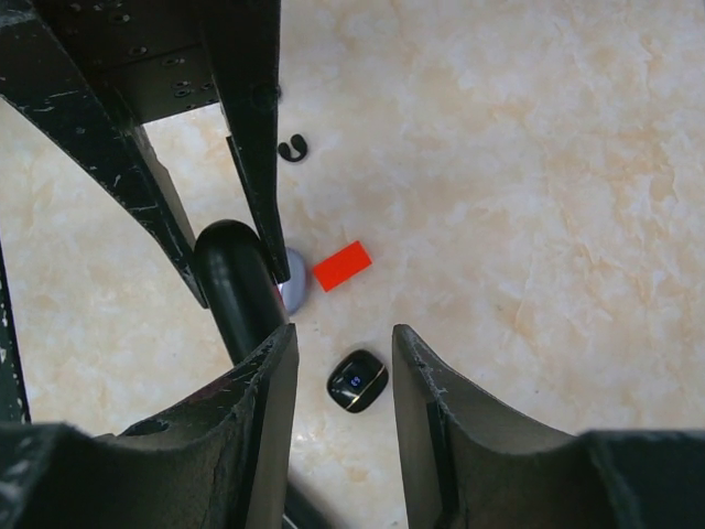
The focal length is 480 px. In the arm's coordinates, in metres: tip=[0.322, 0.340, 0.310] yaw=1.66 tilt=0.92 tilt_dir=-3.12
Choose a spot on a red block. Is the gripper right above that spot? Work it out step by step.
Red block: at (349, 261)
Going straight down, the gripper lands at: (321, 306)
Gap right in the picture ~ 0.025 m
Gap up in the picture ~ 0.040 m
Picture right, in the arm's axes = (cos(yaw), sin(yaw)) = (cos(1.66), sin(1.66)) = (-0.089, 0.996)
Picture up, in the arm's axes = (-sin(yaw), cos(yaw)) = (-0.996, -0.089)
Move = gap right * picture right + gap up * picture up = 0.025 * (-0.089, 0.996) + 0.040 * (-0.996, -0.089) = (-0.042, 0.021) m
Target = tip + move = (0.322, 0.340) + (-0.042, 0.021) = (0.280, 0.361) m
Length of the move = sqrt((-0.042)**2 + 0.021**2) = 0.047 m
Lined up (within 0.02 m)? 0.047 >= 0.02, so no
